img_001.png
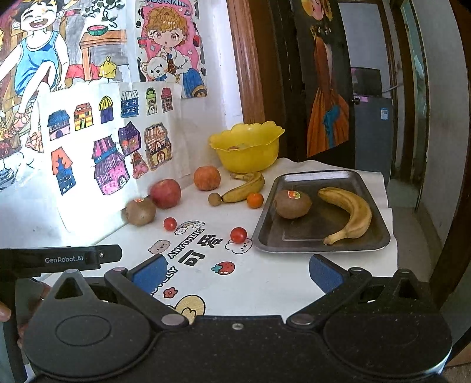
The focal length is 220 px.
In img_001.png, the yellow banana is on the right.
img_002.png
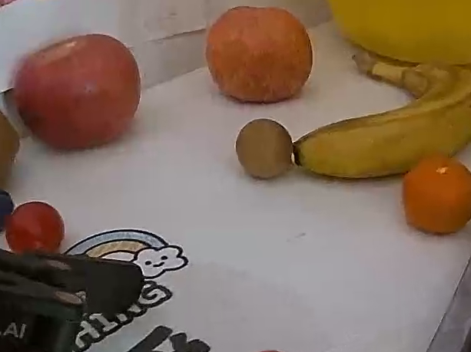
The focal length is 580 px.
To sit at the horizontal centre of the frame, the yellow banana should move left.
